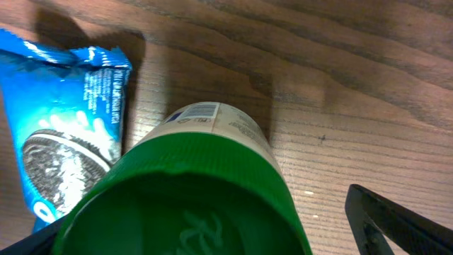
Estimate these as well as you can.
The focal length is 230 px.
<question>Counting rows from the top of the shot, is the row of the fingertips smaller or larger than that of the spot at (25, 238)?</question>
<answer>smaller</answer>
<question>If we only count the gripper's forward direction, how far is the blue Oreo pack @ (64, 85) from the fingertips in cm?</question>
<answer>3.0 centimetres</answer>
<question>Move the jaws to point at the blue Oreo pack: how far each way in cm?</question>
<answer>7.3 centimetres to the left, 4.5 centimetres up</answer>
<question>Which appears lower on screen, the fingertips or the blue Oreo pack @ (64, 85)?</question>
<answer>the fingertips</answer>
